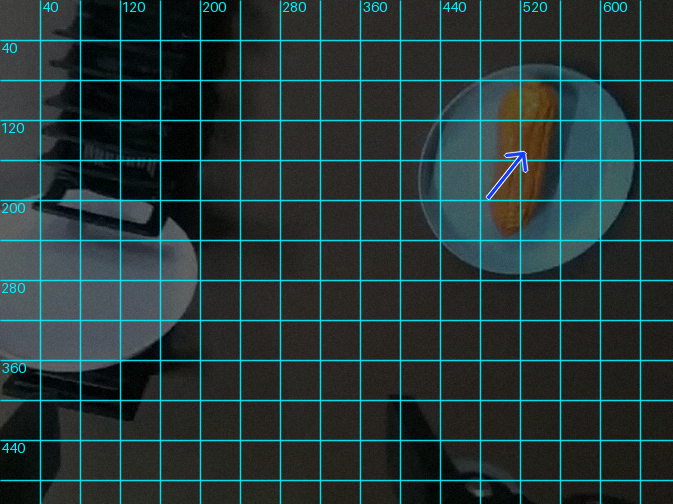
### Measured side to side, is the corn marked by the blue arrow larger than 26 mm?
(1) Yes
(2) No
1

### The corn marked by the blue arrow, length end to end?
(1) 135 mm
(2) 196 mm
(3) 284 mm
1

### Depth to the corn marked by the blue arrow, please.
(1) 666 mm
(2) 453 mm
2

